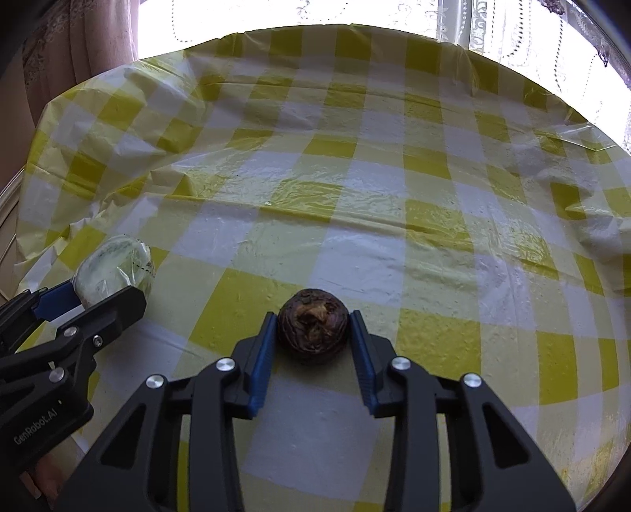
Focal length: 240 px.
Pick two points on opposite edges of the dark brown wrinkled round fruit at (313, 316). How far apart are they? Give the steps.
Real size: about 3.6 cm
Opposite edges: (313, 288), (313, 362)
Size in pixels = 362 - 288 = 74 px
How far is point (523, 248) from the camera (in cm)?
16.0
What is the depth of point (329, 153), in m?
0.251
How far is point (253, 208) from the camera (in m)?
0.193
